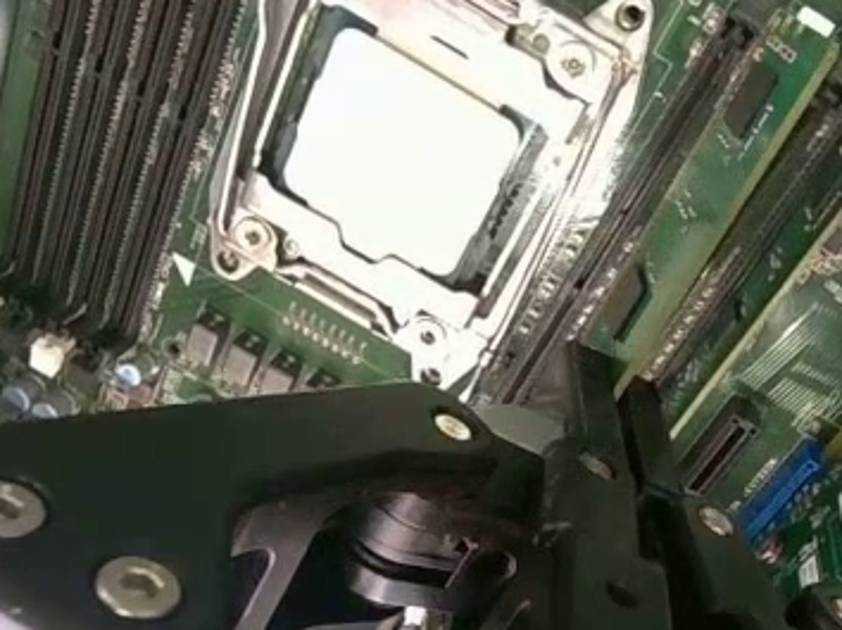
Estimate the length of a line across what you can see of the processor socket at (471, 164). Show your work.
True size ≈ 8.1 cm
Edge pixels: (244, 86), (599, 208)
Apparent size = √((599 - 244)² + (208 - 86)²) = 375 px
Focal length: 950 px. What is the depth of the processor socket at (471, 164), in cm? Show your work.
Depth = focal length · true size / apparent size = 950 · 8.1 / 375 = 20.5 cm
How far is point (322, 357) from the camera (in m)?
0.237
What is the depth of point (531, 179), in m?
0.199
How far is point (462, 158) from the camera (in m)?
0.197
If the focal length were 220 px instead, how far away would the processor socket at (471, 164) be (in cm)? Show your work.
Depth = focal length · true size / apparent size = 220 · 8.1 / 375 = 4.8 cm
